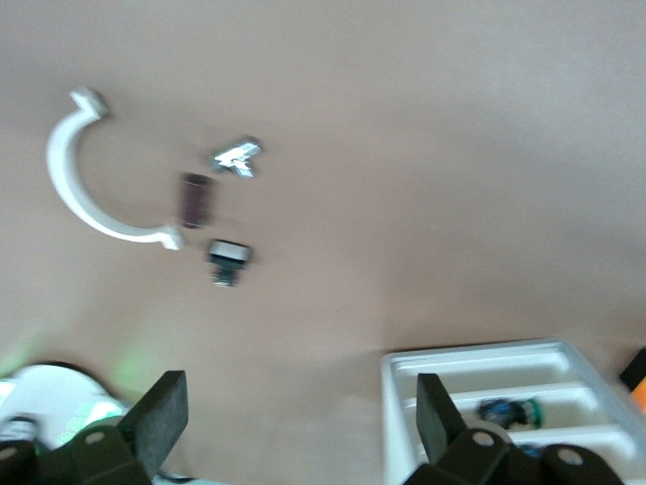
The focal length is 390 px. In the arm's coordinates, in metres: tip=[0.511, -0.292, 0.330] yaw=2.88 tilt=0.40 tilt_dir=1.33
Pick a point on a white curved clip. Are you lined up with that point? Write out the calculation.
White curved clip: at (64, 138)
Spot straight below the gripper: (312, 166)
Error right in the picture: about -0.274 m
Error up in the picture: about 0.044 m
Picture right, in the arm's axes = (cos(yaw), sin(yaw)) = (cos(2.88), sin(2.88)) = (-0.966, 0.259)
Picture up, in the arm's axes = (-sin(yaw), cos(yaw)) = (-0.259, -0.966)
Move = error right * picture right + error up * picture up = -0.274 * (-0.966, 0.259) + 0.044 * (-0.259, -0.966) = (0.253, -0.113) m
New position = tip + move = (0.511, -0.292) + (0.253, -0.113) = (0.764, -0.405) m
Length of the move = sqrt(0.253^2 + (-0.113)^2) = 0.277 m
Lined up (within 0.02 m)? 0.277 >= 0.02, so no
